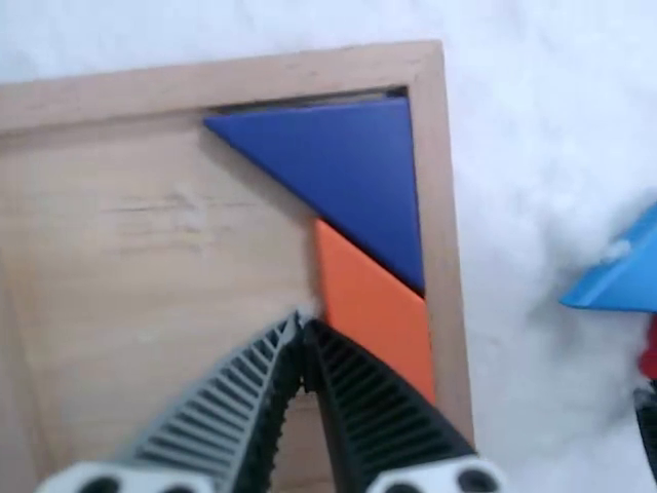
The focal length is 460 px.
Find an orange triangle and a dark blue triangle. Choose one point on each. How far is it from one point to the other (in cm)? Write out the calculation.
Orange triangle: at (371, 307), depth ≈ 11.4 cm
Dark blue triangle: at (343, 156), depth ≈ 10.9 cm
Difference in the image plane ≈ 3.7 cm
Depth difference = 11.4 - 10.9 = 0.5 cm
Distance = sqrt(difference in the image plane^2 + depth difference^2) = sqrt(3.7^2 + 0.5^2) = 3.7 cm
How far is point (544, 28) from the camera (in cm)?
11.7
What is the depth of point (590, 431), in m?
0.134
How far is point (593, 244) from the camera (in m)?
0.126
